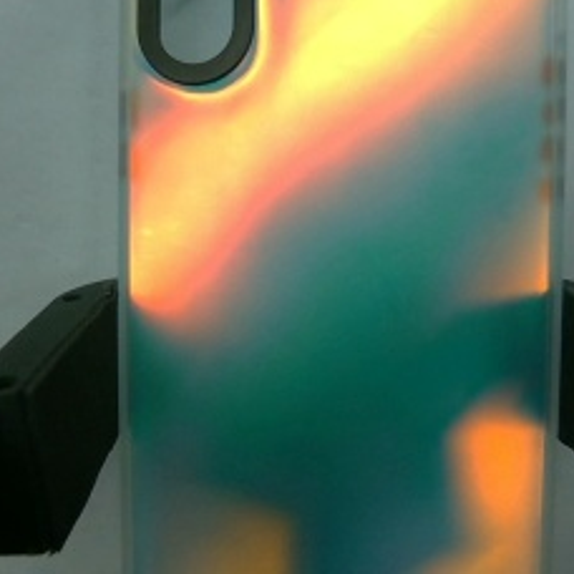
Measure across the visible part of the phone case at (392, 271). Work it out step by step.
Actual size ≈ 6.3 cm
Edge pixels: (124, 271), (555, 271)
Apparent size = 555 − 124 = 431 px
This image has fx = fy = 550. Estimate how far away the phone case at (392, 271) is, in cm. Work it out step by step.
Distance = focal length × actual size ÷ apparent size = 550 × 6.3 ÷ 431 = 8.0 cm
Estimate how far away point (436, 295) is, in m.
0.079
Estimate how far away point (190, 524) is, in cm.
8.0
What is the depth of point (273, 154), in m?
0.078
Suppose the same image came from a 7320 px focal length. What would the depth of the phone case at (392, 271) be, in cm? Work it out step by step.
Distance = focal length × actual size ÷ apparent size = 7320 × 6.3 ÷ 431 = 107.0 cm
